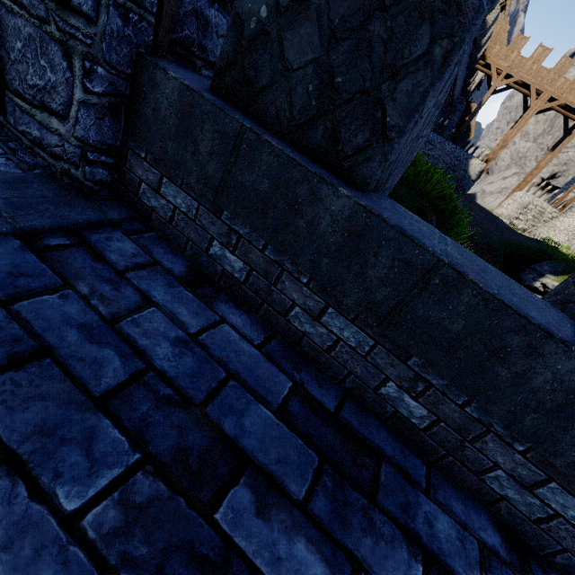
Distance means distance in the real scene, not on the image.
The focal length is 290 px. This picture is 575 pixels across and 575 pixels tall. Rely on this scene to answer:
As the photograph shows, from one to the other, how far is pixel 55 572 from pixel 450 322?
1791 mm

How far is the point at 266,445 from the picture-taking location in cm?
139

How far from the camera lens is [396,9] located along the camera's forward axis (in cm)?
145

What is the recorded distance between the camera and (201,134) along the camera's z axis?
72.4 inches

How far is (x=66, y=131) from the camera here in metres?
1.95

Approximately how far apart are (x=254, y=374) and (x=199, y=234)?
110 cm

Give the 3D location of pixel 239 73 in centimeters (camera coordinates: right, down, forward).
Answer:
(-32, -141, 189)

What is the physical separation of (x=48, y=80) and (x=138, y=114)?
537 mm

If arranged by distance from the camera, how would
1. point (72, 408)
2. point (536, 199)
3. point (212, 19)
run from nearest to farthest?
point (72, 408)
point (212, 19)
point (536, 199)

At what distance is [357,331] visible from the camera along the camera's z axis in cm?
179

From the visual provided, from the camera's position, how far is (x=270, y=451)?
1.37 meters

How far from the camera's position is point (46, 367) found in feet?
3.94

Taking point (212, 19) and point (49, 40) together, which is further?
point (212, 19)

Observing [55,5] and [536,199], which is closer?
[55,5]

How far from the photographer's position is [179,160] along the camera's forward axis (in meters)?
1.98

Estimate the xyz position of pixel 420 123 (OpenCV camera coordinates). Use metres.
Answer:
(0.82, -1.01, 1.77)

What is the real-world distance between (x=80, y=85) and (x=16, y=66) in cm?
61

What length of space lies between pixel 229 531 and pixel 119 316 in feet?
3.75

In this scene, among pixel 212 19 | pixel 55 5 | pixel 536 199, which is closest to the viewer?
pixel 55 5

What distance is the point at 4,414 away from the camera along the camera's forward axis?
3.36ft

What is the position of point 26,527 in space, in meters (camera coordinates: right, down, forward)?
(-0.78, 0.72, 0.86)

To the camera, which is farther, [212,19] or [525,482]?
[212,19]

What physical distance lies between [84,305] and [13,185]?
1.10m
